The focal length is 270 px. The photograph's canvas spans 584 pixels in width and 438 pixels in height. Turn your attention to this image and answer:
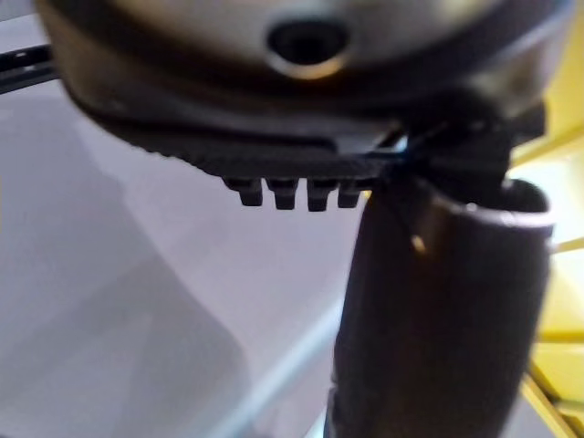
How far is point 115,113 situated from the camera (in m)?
0.044

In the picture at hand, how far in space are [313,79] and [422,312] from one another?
0.045m

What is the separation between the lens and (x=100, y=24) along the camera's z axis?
3.6cm

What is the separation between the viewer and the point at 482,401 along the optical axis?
5.3 cm

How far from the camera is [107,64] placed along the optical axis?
0.038 meters

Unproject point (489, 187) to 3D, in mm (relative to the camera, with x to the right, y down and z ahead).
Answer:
(33, -8, 49)

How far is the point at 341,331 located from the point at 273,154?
0.046m

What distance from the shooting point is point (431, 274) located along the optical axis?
0.050 meters

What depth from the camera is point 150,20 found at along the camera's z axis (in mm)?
36

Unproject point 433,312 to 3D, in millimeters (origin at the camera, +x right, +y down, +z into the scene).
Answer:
(24, 14, 51)

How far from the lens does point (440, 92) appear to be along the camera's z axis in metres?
0.042

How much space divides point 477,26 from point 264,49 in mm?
31

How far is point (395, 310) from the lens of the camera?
5.5 cm

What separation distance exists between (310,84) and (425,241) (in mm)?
33

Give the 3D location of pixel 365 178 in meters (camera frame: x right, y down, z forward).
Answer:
(0.014, -0.013, 0.063)

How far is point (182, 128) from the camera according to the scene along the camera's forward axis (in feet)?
0.149

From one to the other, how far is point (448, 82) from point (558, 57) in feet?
0.068
